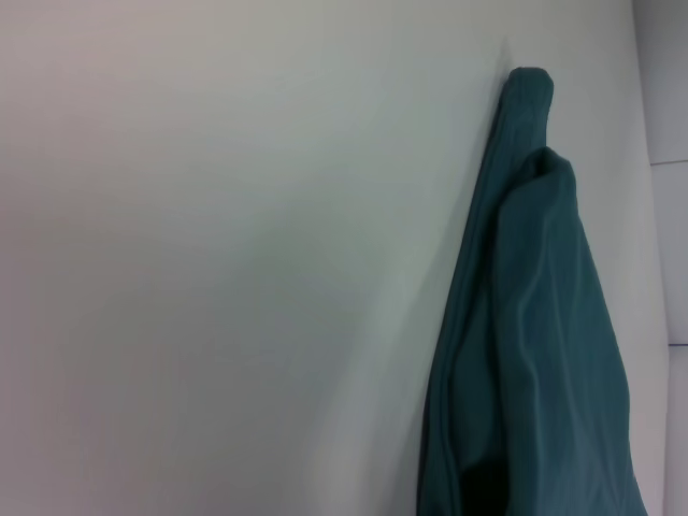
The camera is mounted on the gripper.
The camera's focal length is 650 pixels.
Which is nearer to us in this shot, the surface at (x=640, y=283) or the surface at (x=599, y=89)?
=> the surface at (x=599, y=89)
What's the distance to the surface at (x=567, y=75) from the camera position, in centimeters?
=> 43.1 centimetres
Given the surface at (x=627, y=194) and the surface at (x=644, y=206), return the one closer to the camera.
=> the surface at (x=627, y=194)
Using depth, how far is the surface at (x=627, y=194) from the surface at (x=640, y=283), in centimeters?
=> 12.9 centimetres
